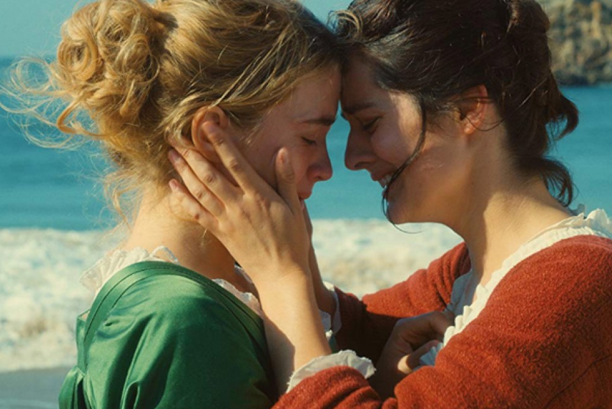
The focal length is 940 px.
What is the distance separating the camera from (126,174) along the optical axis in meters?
2.67

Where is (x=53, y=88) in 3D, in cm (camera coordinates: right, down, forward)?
(-73, -34, 273)

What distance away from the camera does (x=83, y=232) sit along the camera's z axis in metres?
11.2

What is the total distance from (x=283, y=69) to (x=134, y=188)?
558mm

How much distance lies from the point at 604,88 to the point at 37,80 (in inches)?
2074

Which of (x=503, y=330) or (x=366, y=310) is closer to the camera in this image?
(x=503, y=330)

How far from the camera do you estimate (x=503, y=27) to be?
2.59 metres

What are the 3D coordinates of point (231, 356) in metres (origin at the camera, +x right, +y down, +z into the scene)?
(-0.17, 0.34, 2.10)

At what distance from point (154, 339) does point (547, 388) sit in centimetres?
85

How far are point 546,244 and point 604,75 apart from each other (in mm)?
54933

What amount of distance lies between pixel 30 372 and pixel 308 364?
4.20 m

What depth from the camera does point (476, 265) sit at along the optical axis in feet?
9.08

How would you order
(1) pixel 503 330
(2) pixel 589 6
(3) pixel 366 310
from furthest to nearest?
1. (2) pixel 589 6
2. (3) pixel 366 310
3. (1) pixel 503 330

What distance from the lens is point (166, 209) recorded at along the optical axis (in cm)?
251

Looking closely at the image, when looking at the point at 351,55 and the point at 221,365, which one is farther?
the point at 351,55

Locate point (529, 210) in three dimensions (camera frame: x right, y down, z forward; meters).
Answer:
(0.62, 0.02, 2.58)

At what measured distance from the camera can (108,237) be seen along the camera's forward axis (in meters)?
3.02

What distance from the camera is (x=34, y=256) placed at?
29.9ft

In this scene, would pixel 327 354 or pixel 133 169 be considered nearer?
pixel 327 354

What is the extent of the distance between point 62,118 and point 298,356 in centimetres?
94

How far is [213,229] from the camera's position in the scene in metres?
2.39

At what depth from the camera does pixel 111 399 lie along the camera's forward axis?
6.94 feet

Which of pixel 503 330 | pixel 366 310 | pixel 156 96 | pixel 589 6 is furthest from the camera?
pixel 589 6
